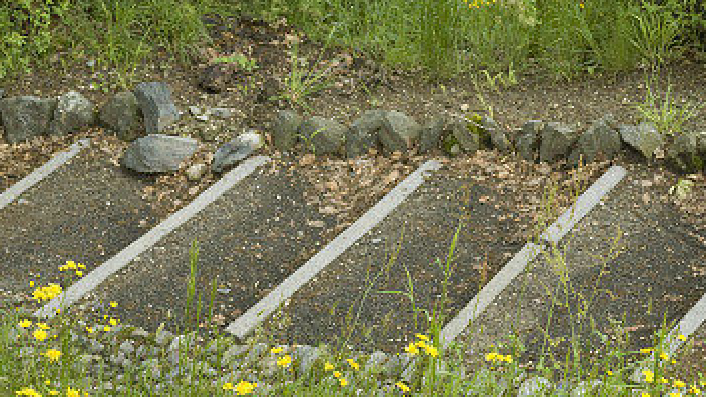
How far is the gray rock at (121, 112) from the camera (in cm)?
1547.7
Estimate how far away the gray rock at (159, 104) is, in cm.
1535.2
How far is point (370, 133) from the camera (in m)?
14.89
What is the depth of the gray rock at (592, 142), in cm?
1398.4
